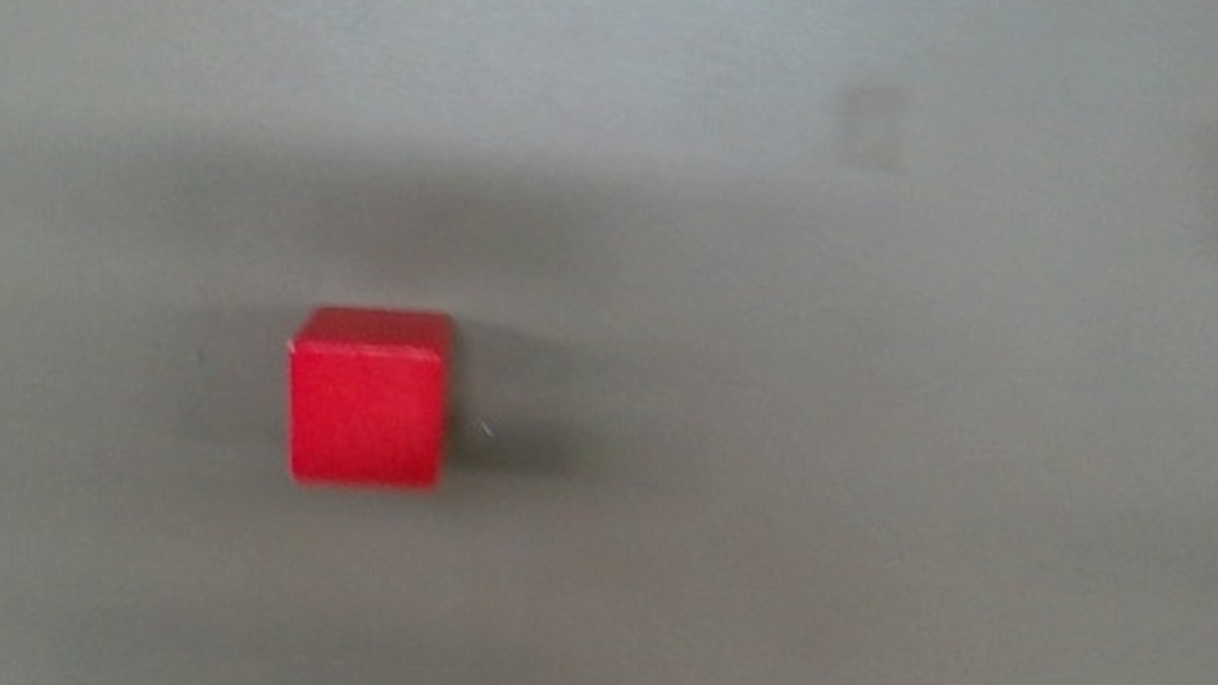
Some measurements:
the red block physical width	0.050 metres
